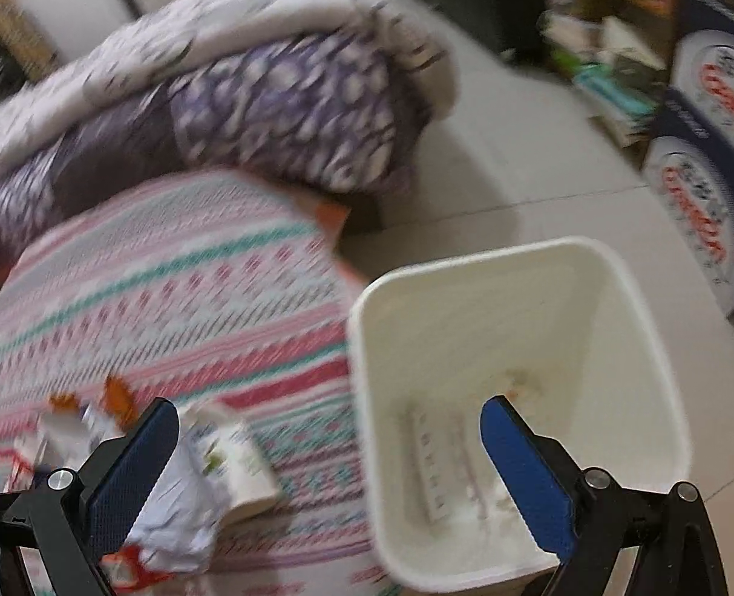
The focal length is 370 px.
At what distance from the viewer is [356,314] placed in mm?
267

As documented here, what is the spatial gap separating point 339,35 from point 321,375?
1.328 feet

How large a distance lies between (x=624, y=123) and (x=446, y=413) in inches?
27.14

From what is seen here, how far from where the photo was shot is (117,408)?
0.240 m

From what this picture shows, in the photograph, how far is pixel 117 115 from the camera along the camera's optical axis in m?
0.405

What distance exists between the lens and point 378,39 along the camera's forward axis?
1.299 ft

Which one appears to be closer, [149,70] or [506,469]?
[506,469]

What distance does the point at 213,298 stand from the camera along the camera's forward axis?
30.0 centimetres

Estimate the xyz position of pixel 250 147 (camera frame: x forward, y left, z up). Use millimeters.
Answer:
(431, 145, 192)

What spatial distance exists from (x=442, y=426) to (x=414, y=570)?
11.22 inches

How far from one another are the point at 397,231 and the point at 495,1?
764 mm

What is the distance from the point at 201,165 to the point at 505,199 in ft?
1.735

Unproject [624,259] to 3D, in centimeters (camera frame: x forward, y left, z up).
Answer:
(54.6, -46.1, 6.7)

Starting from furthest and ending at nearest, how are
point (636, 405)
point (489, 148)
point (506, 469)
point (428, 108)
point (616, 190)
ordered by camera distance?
point (489, 148) → point (616, 190) → point (428, 108) → point (636, 405) → point (506, 469)

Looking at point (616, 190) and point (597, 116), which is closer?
point (616, 190)

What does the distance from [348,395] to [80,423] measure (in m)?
0.229

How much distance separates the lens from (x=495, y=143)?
74.7cm

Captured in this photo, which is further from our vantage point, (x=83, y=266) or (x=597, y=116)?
(x=597, y=116)

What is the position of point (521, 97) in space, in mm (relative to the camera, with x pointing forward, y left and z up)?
(836, -426, 532)

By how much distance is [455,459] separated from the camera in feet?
1.400

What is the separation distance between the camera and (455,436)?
1.440 ft

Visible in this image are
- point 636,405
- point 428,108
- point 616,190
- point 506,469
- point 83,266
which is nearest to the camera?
point 506,469

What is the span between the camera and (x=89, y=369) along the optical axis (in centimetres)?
28.4
